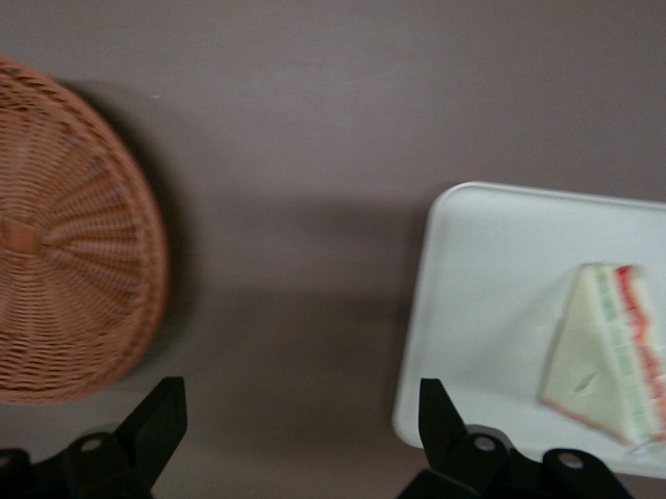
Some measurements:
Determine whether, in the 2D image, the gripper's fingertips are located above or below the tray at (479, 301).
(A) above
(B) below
(B) below
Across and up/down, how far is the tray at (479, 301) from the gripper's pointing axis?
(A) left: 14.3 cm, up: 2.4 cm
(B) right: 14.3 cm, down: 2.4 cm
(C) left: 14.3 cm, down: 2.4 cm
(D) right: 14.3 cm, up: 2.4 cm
(B) right: 14.3 cm, down: 2.4 cm
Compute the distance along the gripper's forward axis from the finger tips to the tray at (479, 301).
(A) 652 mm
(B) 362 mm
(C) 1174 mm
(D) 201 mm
(D) 201 mm
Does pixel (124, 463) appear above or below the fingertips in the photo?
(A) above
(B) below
(B) below
